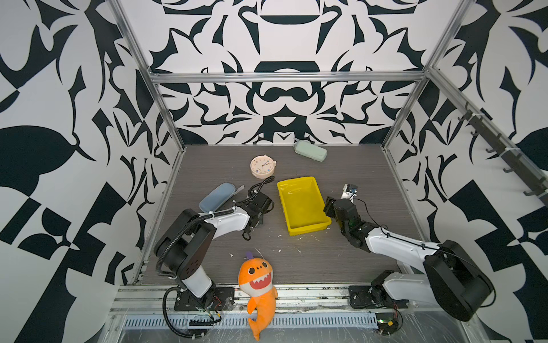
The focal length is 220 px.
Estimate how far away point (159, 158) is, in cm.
106.6
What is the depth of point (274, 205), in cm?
79.1
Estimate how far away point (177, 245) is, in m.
0.470
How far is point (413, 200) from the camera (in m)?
1.052
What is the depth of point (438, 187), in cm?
88.2
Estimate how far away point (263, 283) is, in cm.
71.5
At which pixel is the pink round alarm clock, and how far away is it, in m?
(262, 167), 1.107 m
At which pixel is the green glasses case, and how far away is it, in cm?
(318, 153), 116.8 cm
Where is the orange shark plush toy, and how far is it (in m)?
(255, 275), 0.719 m
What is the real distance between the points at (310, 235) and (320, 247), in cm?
6.2
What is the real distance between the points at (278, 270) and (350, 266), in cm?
27.8
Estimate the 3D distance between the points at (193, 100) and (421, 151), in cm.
110.3
